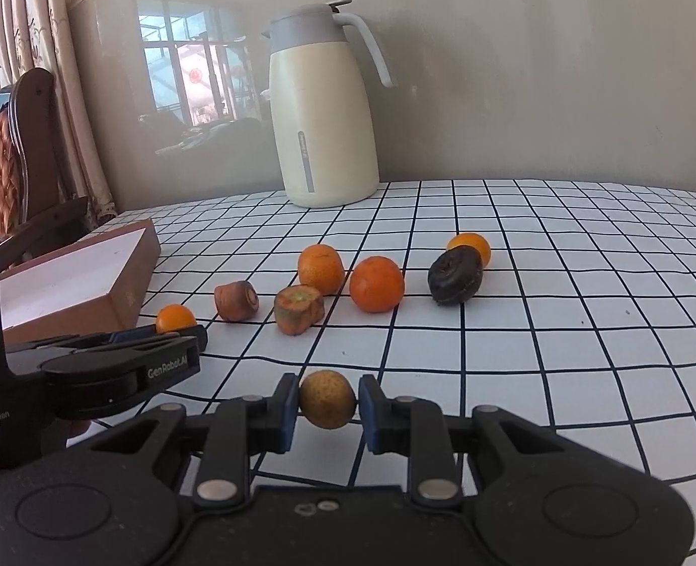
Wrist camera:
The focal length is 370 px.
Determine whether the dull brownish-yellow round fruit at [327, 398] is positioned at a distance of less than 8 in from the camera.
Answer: yes
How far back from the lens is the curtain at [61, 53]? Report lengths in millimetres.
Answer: ~516 mm
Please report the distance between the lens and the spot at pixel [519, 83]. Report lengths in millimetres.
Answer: ~454 mm
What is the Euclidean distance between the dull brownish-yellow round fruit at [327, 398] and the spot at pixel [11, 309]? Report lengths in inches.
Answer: ~20.0 in
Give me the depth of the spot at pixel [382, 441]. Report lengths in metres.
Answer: ~0.091 m
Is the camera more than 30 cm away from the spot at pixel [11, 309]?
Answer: yes
